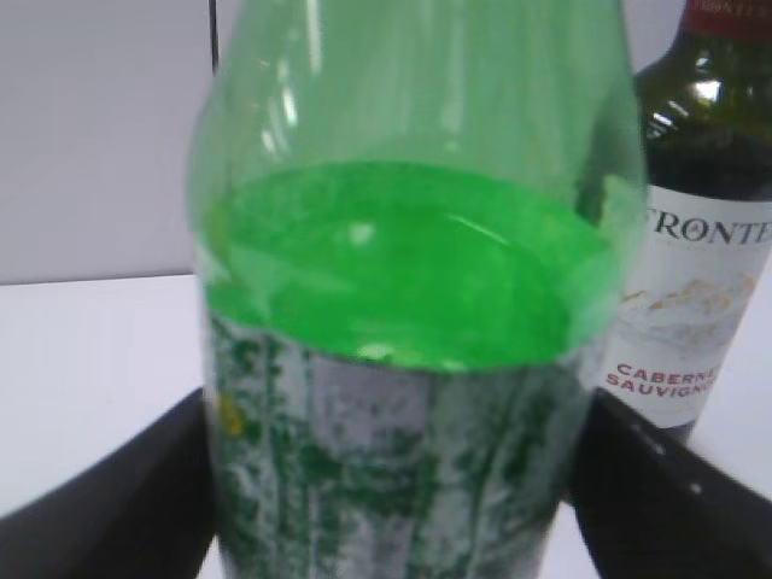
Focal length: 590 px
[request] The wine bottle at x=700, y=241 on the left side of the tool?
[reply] no
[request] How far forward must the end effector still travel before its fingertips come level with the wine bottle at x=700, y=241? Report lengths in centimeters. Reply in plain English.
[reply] Along where the gripper points, the separation between its tips and the wine bottle at x=700, y=241 is 6.8 cm.
